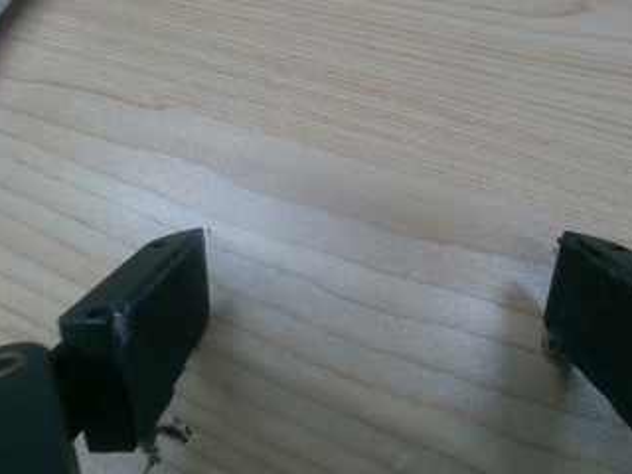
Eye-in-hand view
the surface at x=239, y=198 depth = 0.119 metres
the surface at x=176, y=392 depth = 0.097 metres
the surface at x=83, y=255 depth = 0.113 metres
